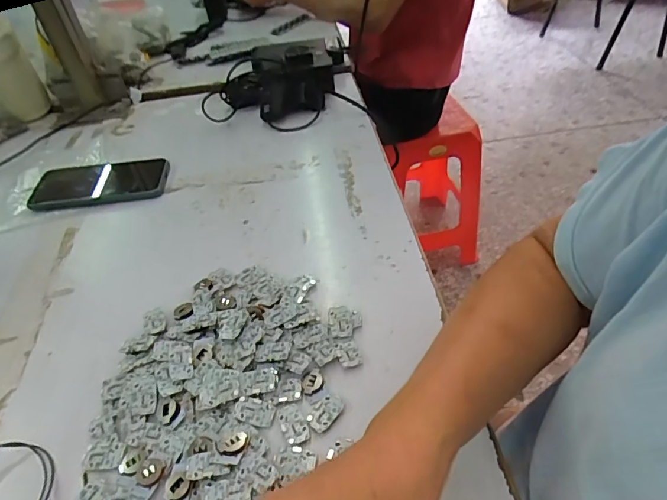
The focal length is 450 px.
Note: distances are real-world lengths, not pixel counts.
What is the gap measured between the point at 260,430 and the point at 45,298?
0.885ft

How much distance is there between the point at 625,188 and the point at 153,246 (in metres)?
0.423

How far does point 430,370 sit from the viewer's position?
261mm

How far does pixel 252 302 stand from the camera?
0.412m

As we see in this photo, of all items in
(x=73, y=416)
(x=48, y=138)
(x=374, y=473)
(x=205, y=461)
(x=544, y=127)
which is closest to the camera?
(x=374, y=473)

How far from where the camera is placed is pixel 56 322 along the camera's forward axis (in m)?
0.422

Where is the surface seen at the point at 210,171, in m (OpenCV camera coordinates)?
(-0.157, -0.100, 0.574)

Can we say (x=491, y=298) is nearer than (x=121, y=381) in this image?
Yes

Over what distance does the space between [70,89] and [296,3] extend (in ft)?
1.559

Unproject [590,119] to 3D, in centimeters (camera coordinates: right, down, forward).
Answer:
(127.4, -64.6, 223.8)

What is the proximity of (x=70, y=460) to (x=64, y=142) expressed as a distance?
0.485 m

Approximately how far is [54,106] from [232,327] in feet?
1.933

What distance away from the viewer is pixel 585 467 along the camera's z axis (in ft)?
0.775

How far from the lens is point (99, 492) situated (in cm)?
30.9

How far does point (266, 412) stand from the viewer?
0.339 metres

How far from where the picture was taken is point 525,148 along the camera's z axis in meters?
2.051

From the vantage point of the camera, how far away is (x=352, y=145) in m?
0.588

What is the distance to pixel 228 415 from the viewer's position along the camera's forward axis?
1.108 ft

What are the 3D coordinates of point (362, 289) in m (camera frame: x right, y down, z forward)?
(0.027, 0.037, 0.421)

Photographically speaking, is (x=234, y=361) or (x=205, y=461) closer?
(x=205, y=461)

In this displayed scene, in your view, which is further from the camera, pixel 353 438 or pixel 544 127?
pixel 544 127

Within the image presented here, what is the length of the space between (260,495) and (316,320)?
144 millimetres

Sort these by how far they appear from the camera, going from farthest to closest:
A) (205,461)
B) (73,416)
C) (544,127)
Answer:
(544,127) > (73,416) > (205,461)
